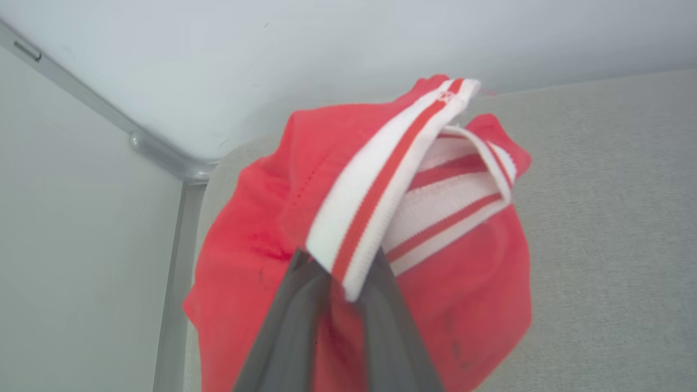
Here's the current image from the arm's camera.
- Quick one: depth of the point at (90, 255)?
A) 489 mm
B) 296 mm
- A
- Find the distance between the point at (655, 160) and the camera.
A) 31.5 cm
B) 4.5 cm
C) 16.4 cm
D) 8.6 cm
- A
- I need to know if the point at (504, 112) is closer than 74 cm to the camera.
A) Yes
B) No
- A
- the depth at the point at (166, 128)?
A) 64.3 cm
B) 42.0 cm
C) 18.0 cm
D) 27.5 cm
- A
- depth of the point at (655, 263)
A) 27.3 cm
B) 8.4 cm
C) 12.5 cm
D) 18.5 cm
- A
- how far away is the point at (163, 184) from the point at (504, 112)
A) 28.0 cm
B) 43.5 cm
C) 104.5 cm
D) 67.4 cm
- D
